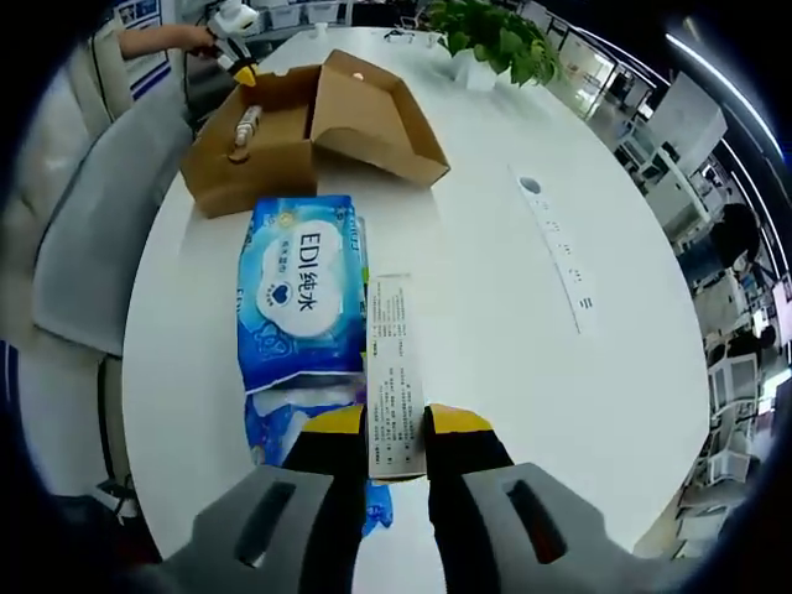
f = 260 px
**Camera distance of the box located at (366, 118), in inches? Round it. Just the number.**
12

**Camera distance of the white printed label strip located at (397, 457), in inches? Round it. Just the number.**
4

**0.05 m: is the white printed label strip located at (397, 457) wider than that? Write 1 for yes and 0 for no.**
0

